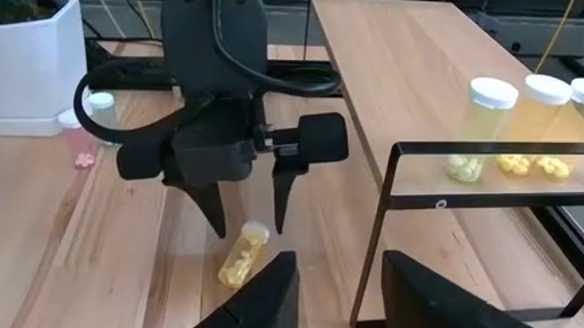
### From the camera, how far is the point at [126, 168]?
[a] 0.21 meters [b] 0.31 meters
[b]

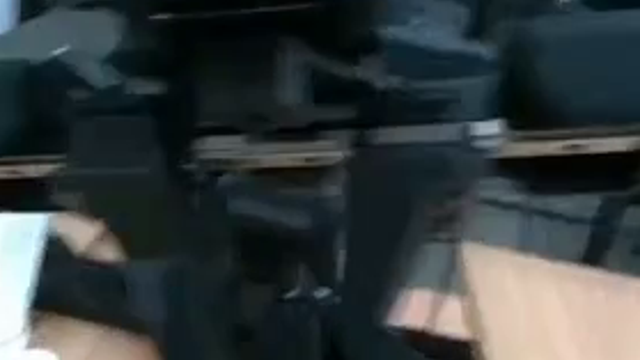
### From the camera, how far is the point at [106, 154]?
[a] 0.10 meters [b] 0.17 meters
[b]

